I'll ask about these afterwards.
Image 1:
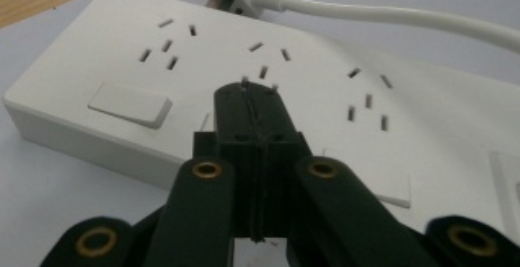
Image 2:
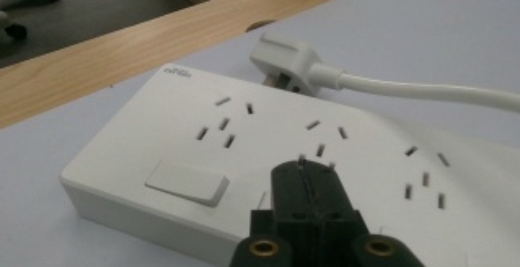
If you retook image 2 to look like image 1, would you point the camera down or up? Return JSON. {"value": "down"}
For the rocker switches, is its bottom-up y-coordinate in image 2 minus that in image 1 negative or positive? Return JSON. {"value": "negative"}
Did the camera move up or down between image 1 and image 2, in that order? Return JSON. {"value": "up"}
